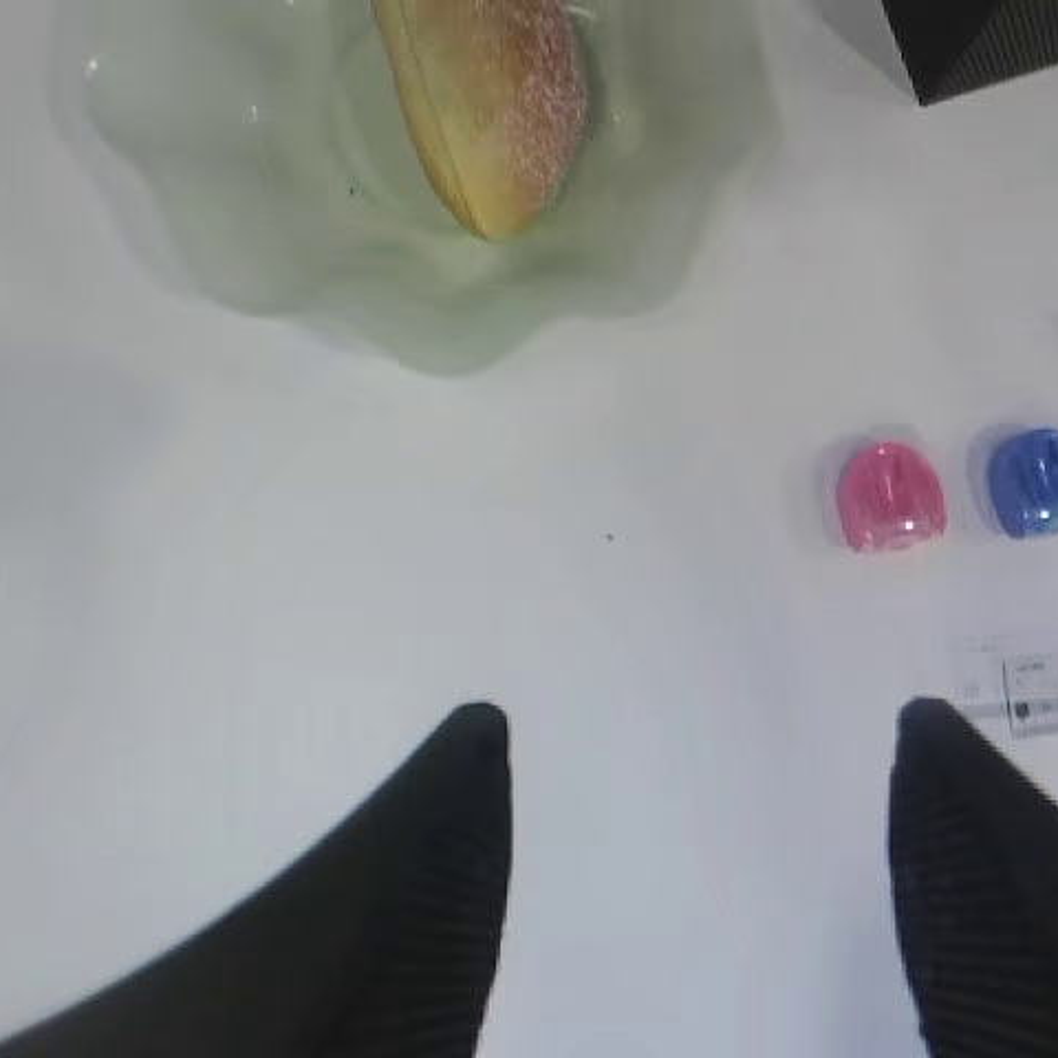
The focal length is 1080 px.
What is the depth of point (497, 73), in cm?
34.6
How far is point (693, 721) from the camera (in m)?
0.395
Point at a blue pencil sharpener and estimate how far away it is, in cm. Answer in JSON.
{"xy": [1045, 490], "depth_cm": 40.3}
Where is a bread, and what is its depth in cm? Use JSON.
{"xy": [488, 71], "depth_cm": 34.6}
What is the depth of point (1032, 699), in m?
0.389
